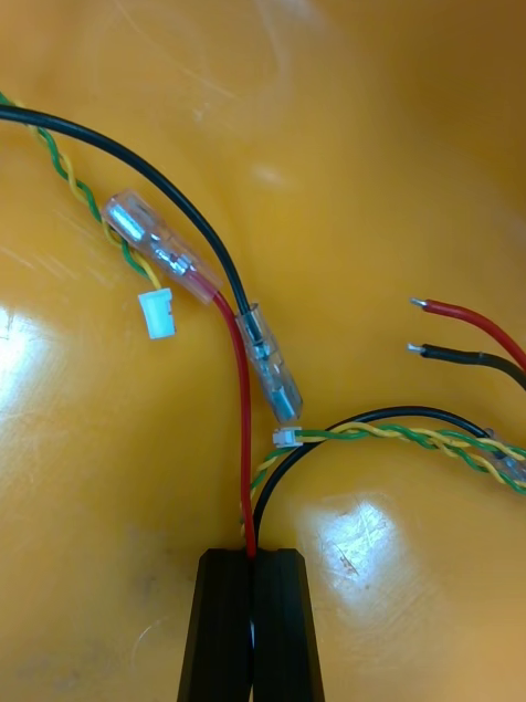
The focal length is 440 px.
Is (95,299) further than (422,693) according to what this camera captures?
No

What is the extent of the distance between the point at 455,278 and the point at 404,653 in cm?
9.8

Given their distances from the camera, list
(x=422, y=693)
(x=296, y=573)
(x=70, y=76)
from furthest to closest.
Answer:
1. (x=422, y=693)
2. (x=296, y=573)
3. (x=70, y=76)

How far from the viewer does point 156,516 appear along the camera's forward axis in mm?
95

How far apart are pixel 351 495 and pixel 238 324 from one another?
0.047m

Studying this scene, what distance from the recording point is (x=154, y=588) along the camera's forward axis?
3.96 inches

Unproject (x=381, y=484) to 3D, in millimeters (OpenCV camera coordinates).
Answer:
(26, 30, 97)

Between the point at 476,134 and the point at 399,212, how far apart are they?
0.019m

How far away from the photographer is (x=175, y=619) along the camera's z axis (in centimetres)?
10.4

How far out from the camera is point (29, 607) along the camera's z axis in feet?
0.325

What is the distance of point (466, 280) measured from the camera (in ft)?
0.279

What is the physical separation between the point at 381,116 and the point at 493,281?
0.124 ft

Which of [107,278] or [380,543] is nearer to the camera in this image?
[107,278]

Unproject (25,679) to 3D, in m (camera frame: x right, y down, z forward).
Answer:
(-0.058, 0.081, 0.105)

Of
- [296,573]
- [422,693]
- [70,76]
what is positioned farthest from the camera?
[422,693]

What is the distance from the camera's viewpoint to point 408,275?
0.084 m

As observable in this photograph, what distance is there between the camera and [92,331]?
81 millimetres

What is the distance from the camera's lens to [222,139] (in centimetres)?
7.4

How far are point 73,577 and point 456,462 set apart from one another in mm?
90

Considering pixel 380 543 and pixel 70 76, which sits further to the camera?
pixel 380 543

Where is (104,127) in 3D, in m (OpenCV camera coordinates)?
(-0.027, -0.037, 0.072)

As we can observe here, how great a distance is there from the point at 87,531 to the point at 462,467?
0.276 ft

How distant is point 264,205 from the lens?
3.06 inches
